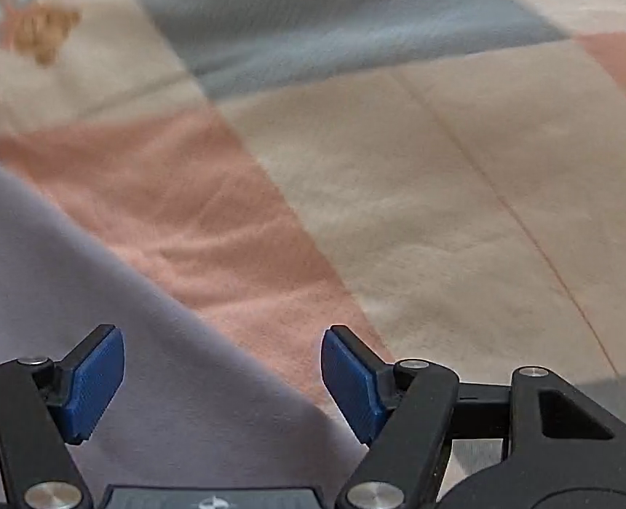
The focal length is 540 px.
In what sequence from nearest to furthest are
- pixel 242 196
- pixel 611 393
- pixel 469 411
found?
pixel 469 411 → pixel 611 393 → pixel 242 196

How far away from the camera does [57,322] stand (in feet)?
0.599

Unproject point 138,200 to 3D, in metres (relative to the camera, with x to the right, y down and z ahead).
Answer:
(-0.068, -0.021, 0.207)

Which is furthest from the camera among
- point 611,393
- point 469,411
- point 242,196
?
point 242,196

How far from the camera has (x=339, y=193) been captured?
19.8cm

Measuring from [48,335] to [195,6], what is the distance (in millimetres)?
153

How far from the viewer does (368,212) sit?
19.5 cm

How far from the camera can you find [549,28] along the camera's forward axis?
0.185 meters

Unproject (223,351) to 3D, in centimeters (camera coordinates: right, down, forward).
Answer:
(-3.0, 3.3, 18.0)

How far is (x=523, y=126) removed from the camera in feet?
0.602

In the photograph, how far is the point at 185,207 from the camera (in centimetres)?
20.5

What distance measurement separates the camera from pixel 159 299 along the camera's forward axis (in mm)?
185

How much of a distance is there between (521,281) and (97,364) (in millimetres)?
139

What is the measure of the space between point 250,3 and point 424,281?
0.138 metres

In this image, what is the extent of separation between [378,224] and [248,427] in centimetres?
8.3

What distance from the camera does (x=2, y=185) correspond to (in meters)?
0.203

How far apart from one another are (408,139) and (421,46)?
39 mm

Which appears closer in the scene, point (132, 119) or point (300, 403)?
point (300, 403)

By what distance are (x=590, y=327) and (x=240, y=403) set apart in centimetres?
12.3

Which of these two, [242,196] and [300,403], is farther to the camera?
[242,196]

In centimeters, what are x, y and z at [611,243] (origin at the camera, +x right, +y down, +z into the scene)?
(10.6, -0.2, 17.3)

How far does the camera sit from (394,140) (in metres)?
0.196

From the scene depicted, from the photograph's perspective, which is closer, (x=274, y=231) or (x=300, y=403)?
(x=300, y=403)
